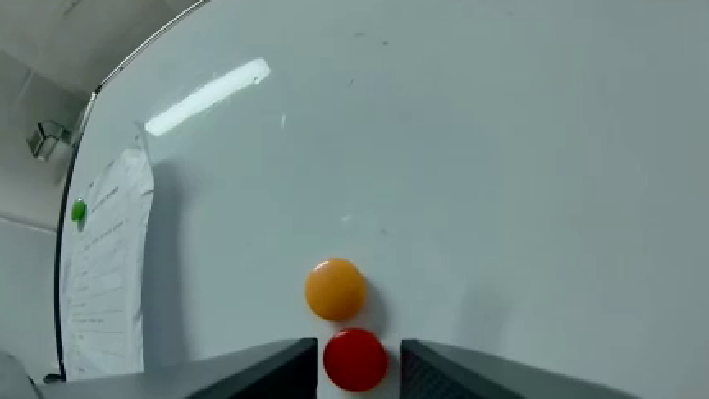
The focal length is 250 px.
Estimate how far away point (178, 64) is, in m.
0.22
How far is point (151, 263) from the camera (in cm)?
15.5
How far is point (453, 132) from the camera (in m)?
0.12
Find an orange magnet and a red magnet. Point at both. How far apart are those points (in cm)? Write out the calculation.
Orange magnet: at (333, 288), depth ~ 10.8 cm
Red magnet: at (355, 360), depth ~ 10.2 cm
Gap in the image plane ~ 3.3 cm
Depth gap = 10.8 - 10.2 = 0.6 cm
Distance = sqrt(gap in the image plane**2 + depth gap**2) = sqrt(3.3**2 + 0.6**2) = 3.4 cm
